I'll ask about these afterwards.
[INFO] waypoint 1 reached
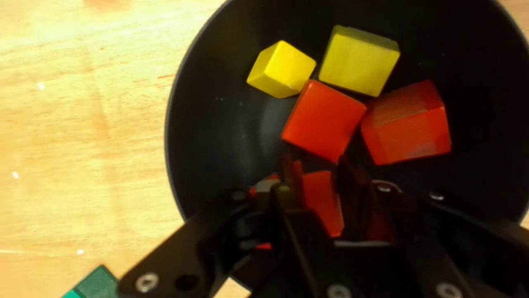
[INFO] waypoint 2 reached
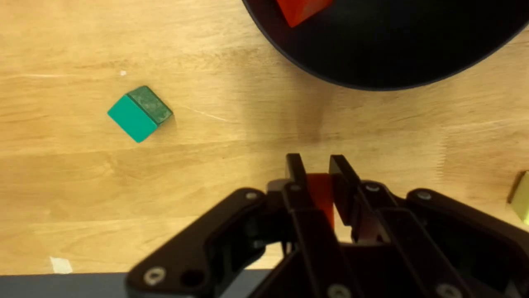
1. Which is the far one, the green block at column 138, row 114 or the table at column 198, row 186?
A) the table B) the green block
A)
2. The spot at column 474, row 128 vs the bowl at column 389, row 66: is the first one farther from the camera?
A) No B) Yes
B)
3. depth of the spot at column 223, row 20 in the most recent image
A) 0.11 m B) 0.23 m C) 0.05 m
B)
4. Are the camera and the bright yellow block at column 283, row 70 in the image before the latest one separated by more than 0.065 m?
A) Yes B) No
A)
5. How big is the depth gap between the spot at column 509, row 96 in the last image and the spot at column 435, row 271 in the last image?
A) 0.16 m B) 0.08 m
A)
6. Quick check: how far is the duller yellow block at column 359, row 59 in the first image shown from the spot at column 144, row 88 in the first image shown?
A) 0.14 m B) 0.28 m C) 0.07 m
A)
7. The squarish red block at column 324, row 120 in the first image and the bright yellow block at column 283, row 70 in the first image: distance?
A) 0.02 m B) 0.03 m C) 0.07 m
B)
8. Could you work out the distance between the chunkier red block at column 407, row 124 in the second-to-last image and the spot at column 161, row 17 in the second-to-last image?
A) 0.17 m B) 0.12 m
A)
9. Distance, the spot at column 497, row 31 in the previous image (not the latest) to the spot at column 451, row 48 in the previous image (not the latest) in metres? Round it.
0.02 m.
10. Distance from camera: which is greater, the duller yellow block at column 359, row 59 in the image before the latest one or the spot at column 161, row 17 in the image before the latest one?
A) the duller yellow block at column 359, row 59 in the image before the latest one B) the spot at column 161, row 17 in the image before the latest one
B)
